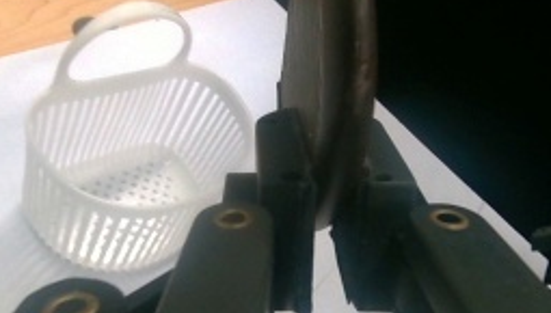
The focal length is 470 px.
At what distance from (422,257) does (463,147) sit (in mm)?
1133

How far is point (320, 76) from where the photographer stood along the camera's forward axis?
0.085m

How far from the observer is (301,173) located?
0.296 ft

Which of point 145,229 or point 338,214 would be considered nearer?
point 338,214

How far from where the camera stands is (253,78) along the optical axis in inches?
19.87

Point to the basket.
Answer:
(132, 167)

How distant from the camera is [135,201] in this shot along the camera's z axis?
0.341 m

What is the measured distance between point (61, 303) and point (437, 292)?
0.178ft

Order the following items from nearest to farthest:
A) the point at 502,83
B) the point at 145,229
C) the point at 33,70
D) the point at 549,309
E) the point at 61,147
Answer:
1. the point at 549,309
2. the point at 145,229
3. the point at 61,147
4. the point at 33,70
5. the point at 502,83

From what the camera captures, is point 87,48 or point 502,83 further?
point 502,83

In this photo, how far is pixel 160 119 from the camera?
0.352 metres

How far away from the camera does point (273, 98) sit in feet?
1.637

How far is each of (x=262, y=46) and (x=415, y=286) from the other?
49.5 centimetres

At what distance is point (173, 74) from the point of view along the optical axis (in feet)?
1.044

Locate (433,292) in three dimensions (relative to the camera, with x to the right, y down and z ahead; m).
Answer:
(0.024, 0.021, 0.070)

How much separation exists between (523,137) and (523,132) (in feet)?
0.033

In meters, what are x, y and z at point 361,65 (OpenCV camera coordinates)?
(0.014, -0.015, 0.079)

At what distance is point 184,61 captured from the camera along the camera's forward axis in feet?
1.038
